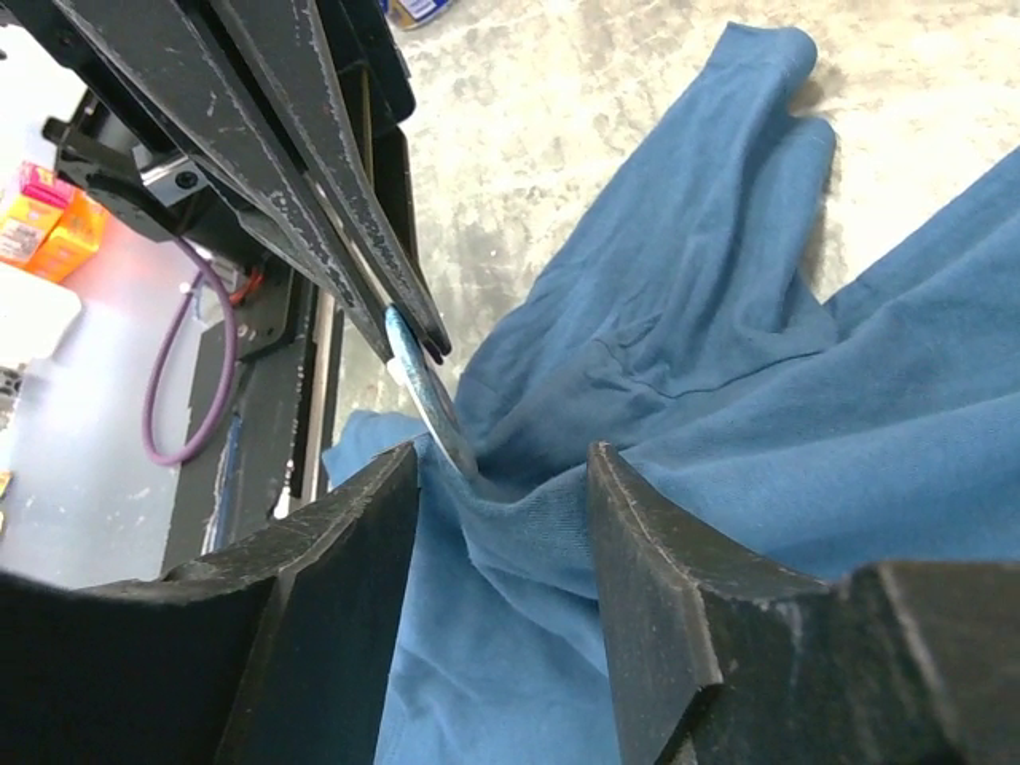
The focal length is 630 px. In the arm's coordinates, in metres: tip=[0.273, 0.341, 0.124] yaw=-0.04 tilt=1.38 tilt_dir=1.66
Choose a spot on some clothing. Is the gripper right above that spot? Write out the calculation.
Clothing: at (840, 434)
Spot straight below the gripper: (499, 457)
Error right in the picture: about 0.067 m
Error up in the picture: about 0.016 m
Picture right, in the arm's axes = (cos(yaw), sin(yaw)) = (cos(-0.04), sin(-0.04)) = (0.999, -0.040)
Picture up, in the arm's axes = (-sin(yaw), cos(yaw)) = (0.040, 0.999)
Move = error right * picture right + error up * picture up = 0.067 * (0.999, -0.040) + 0.016 * (0.040, 0.999) = (0.068, 0.013) m
Goal = tip + move = (0.273, 0.341) + (0.068, 0.013) = (0.341, 0.354) m
Length of the move = sqrt(0.068^2 + 0.013^2) = 0.069 m
Lined up (within 0.02 m)? 0.069 >= 0.02, so no
